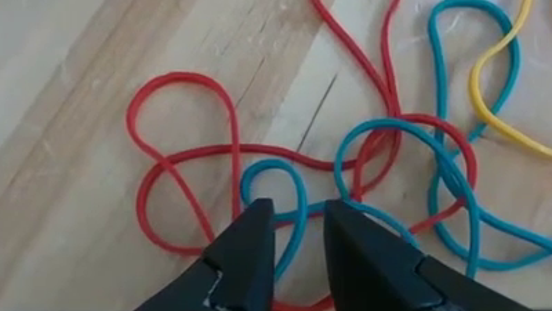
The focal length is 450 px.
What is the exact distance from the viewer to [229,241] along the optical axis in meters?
0.081

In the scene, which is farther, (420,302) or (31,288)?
(31,288)

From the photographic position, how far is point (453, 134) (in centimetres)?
13.0

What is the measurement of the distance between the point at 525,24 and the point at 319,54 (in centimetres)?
7.2

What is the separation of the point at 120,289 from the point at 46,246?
25 mm

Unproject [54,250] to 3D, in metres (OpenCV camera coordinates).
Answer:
(-0.061, 0.026, 0.122)

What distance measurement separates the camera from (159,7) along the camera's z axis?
0.505ft

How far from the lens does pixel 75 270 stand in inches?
4.73

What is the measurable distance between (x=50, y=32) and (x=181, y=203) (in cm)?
7.8

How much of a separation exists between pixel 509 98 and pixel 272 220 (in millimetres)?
93

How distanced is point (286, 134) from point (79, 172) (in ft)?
0.204

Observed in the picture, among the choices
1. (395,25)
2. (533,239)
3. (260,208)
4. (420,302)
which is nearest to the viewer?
(420,302)

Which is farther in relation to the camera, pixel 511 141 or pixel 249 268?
pixel 511 141

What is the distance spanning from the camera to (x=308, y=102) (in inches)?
5.52

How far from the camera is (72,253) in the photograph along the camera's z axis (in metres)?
0.122

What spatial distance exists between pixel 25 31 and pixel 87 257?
0.083 m

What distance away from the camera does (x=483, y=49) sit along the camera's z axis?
0.488 ft

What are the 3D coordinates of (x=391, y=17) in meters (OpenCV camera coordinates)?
(0.039, -0.047, 0.153)

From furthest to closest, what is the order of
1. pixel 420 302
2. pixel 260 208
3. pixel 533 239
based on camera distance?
1. pixel 533 239
2. pixel 260 208
3. pixel 420 302

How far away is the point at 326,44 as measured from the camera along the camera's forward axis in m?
0.149

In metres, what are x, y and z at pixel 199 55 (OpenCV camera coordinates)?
(-0.025, -0.033, 0.147)

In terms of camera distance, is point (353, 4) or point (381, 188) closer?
point (381, 188)

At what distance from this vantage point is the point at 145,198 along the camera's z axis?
12.8 centimetres
